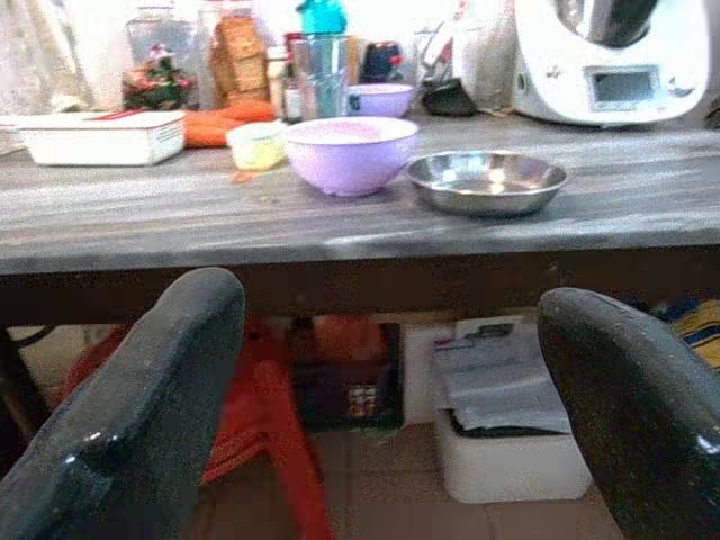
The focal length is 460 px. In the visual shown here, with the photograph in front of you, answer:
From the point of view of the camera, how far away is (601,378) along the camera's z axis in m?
0.08

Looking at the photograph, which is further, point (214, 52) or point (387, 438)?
point (387, 438)

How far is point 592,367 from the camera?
8.0 centimetres

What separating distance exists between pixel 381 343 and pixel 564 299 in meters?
0.98

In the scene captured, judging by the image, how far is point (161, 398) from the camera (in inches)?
2.42

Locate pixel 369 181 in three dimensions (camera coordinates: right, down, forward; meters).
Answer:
(0.006, -0.086, 0.453)

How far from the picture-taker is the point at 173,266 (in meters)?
0.38

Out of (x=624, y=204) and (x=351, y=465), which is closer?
(x=624, y=204)

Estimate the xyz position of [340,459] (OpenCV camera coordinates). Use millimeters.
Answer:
(-53, 438, 1039)

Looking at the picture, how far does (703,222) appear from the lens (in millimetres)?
386

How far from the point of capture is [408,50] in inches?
36.33

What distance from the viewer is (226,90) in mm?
867

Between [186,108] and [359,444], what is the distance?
0.82m

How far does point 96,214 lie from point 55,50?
663mm

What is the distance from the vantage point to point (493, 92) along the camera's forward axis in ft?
3.09

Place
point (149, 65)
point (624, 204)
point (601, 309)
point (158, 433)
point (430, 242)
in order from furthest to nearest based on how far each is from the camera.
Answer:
point (149, 65) > point (624, 204) > point (430, 242) > point (601, 309) > point (158, 433)

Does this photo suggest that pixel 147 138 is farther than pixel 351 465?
No

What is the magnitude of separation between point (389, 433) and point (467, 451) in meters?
0.29

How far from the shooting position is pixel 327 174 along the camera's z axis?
444mm

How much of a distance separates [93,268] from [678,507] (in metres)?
0.42

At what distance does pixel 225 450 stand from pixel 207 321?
1.914 feet

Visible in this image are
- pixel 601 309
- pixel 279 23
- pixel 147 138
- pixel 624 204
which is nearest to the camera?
pixel 601 309

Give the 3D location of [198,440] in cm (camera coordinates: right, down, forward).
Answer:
(-2.8, 2.9, 7.7)
